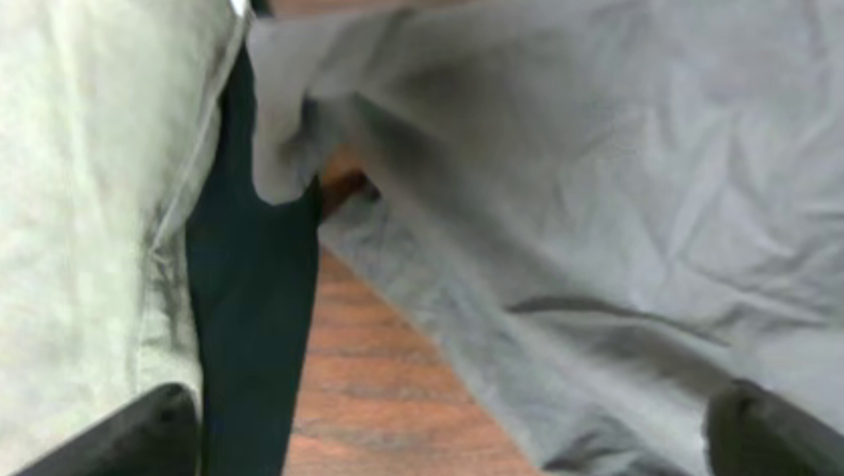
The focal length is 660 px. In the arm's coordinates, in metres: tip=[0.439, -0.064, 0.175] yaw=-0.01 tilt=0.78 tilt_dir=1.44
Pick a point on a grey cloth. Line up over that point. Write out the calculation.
Grey cloth: pixel (726, 150)
Spot straight below the gripper: (397, 403)
Error right in the image ~ 0.155 m
Error up in the image ~ 0.118 m
Image right, in the arm's axes = (cos(yaw), sin(yaw)) = (cos(-0.01), sin(-0.01)) = (1.000, -0.010)
Image up, in the arm's axes = (-sin(yaw), cos(yaw)) = (0.010, 1.000)
Move = error right * image right + error up * image up = 0.155 * (1.000, -0.010) + 0.118 * (0.010, 1.000) = (0.156, 0.116) m
Target = tip + move = (0.439, -0.064) + (0.156, 0.116) = (0.595, 0.052) m
Length of the move = sqrt(0.156**2 + 0.116**2) = 0.194 m
Lined up to begin with (within 0.02 m)? 0.194 >= 0.02, so no
